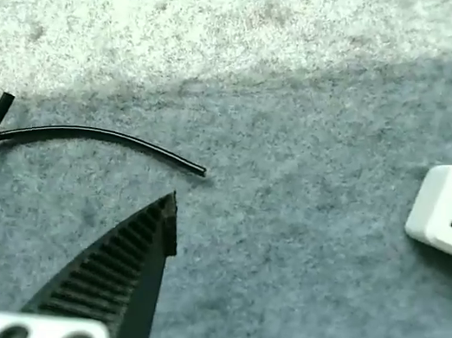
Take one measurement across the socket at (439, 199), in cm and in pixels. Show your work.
True span ≈ 2.9 cm
Edge pixels: (439, 165), (439, 249)
Span in the image = 249 - 165 = 84 px
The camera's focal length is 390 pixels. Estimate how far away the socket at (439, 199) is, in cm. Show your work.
Depth = focal length × true span / span in the image = 390 × 2.9 / 84 = 13.5 cm
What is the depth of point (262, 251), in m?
0.156
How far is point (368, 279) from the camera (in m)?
0.151
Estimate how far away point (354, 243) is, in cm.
15.2
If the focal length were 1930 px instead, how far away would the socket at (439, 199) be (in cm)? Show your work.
Depth = focal length × true span / span in the image = 1930 × 2.9 / 84 = 66.6 cm
